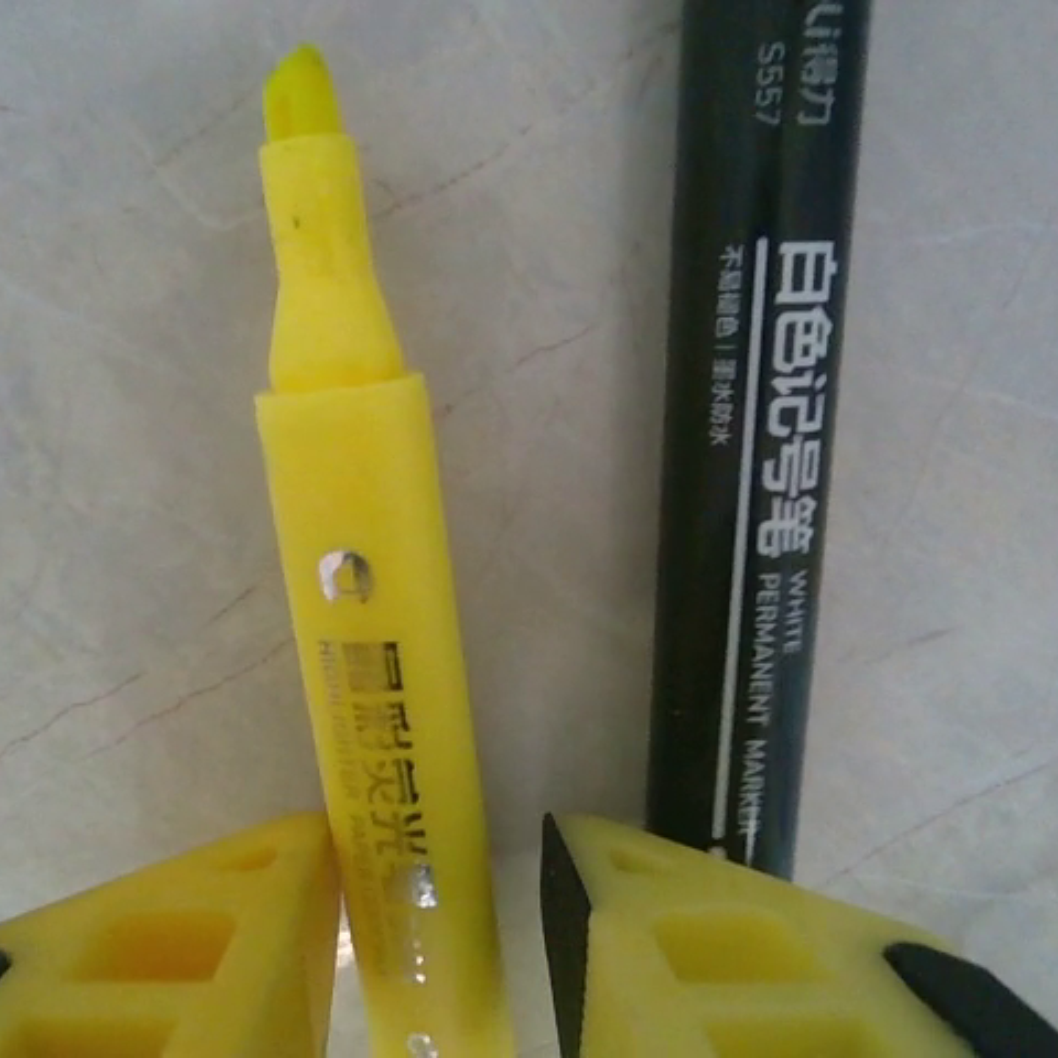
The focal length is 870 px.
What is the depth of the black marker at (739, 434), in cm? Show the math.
True span ≈ 1.5 cm
Edges: (663, 430), (832, 440)
Span in pixels = √((832 - 663)² + (440 - 430)²) = 169 px
Distance = focal length · true span / span in pixels = 870 · 1.5 / 169 = 7.7 cm
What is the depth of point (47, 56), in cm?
7.3
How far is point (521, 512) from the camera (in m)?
0.088
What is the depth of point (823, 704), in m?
0.097
